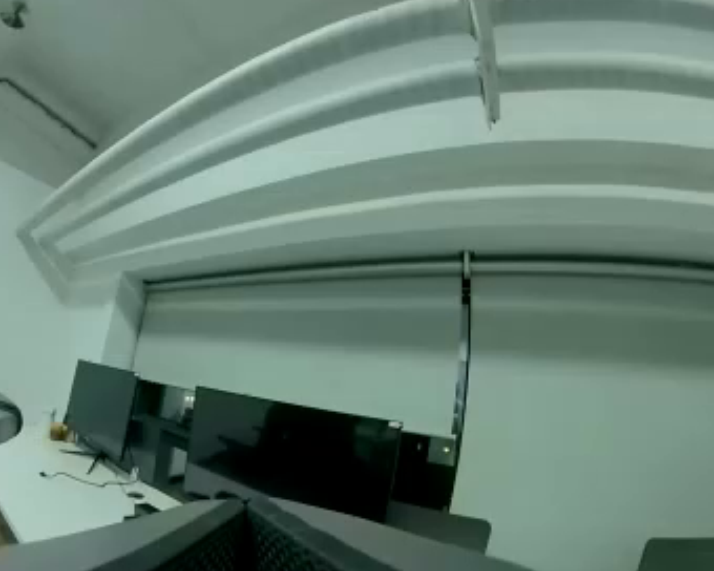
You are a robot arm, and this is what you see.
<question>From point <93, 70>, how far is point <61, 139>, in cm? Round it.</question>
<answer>69</answer>
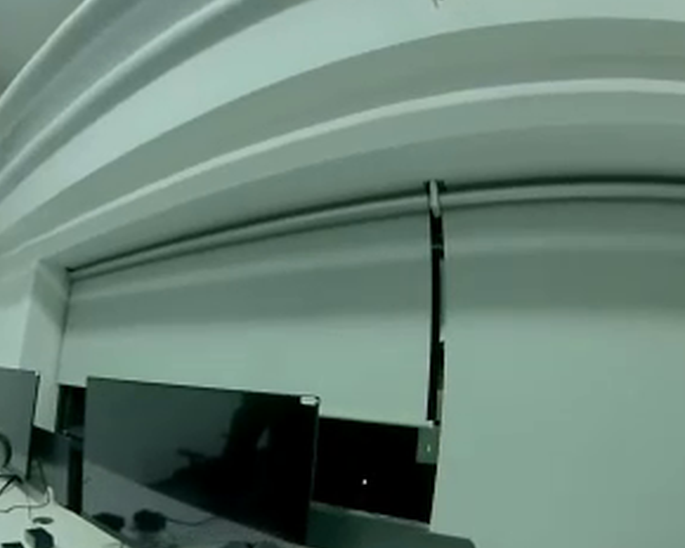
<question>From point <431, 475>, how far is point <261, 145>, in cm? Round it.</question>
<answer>103</answer>
